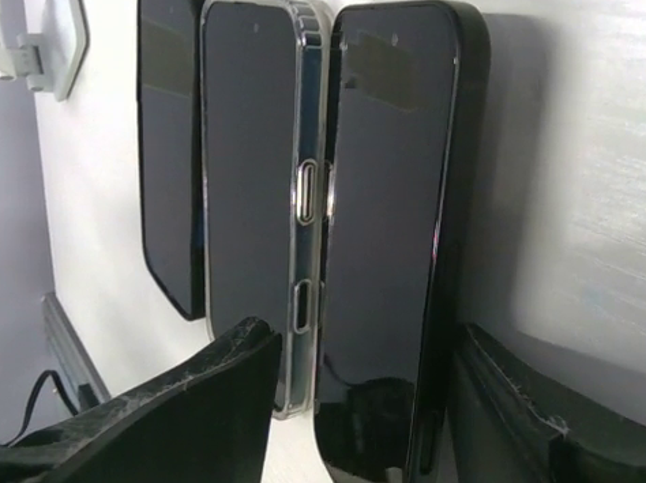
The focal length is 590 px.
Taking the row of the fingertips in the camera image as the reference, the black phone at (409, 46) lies above it.
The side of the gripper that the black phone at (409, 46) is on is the right.
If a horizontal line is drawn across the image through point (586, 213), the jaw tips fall below it.
